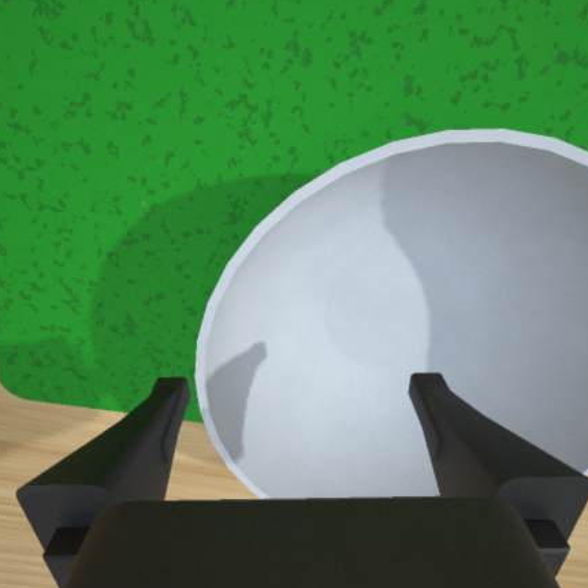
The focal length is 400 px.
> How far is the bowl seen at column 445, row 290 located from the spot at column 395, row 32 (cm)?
10.4cm
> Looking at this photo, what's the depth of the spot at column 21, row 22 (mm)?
142mm
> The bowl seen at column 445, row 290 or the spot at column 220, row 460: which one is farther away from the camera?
the spot at column 220, row 460
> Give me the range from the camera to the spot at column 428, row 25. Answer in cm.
14.6cm
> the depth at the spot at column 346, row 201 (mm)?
147mm
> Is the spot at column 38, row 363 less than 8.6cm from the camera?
no
